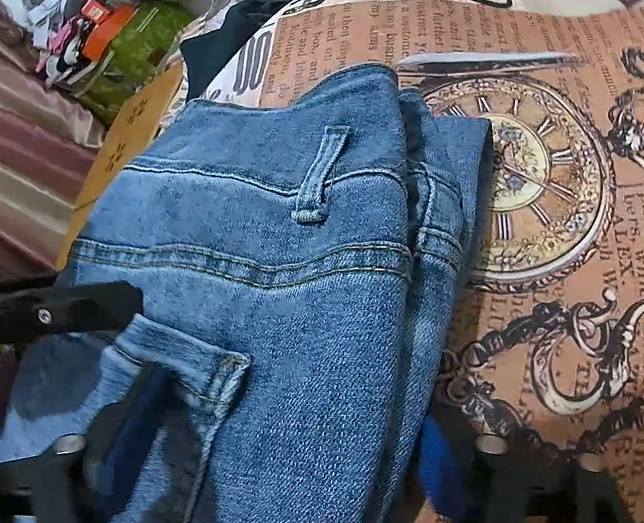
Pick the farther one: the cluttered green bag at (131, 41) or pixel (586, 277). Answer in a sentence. Given the cluttered green bag at (131, 41) and pixel (586, 277), the farther one from the lens is the cluttered green bag at (131, 41).
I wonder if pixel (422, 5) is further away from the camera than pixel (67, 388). Yes.
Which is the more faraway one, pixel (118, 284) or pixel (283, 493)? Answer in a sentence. Checking pixel (118, 284) against pixel (283, 493), the farther from the camera turns out to be pixel (118, 284).
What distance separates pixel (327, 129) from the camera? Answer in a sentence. In camera coordinates, pixel (327, 129) has a depth of 0.144 meters.
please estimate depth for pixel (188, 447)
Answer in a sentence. From the look of it, pixel (188, 447) is 0.099 meters from the camera.
